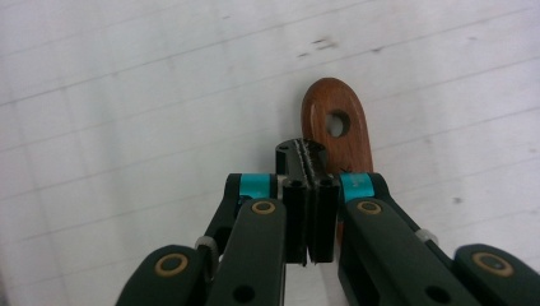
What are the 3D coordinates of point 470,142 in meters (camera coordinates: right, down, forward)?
(0.080, -0.004, 0.110)

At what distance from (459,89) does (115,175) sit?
0.15 metres

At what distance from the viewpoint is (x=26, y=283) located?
0.399ft

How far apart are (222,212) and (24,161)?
0.355ft

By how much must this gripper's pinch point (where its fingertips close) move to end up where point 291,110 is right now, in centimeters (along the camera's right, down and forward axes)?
(0.0, -2.4, 0.1)

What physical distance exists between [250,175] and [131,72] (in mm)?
78

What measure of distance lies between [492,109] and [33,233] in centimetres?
20.0

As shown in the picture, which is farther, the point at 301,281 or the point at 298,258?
the point at 301,281

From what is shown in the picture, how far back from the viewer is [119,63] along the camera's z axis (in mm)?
116

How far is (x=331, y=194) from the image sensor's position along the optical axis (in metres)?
0.07

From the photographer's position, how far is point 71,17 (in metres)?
0.12

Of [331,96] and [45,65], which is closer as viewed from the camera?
[331,96]

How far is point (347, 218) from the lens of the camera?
2.58 inches

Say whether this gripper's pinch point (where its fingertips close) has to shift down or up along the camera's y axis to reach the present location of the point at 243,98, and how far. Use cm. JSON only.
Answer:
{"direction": "up", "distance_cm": 2.9}

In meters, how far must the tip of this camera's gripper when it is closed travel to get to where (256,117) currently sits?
0.03

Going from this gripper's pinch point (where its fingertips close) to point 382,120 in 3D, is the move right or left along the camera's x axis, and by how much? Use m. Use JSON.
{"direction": "right", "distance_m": 0.037}

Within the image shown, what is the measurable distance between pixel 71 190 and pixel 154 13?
0.08m

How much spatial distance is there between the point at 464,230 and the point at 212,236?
4.10 inches

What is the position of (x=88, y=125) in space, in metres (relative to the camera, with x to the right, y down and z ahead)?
(-0.078, -0.012, 0.118)

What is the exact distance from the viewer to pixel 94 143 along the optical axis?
0.386ft

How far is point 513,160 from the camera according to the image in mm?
109

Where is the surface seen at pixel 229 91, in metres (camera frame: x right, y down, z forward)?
(-0.016, -0.025, 0.114)

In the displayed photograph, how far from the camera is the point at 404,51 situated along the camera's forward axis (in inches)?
4.34

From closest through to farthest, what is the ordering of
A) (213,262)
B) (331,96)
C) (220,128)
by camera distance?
1. (213,262)
2. (331,96)
3. (220,128)

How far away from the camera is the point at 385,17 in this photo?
0.11m

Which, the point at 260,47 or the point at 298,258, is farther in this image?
the point at 260,47

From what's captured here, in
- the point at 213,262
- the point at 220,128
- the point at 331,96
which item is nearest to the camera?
the point at 213,262
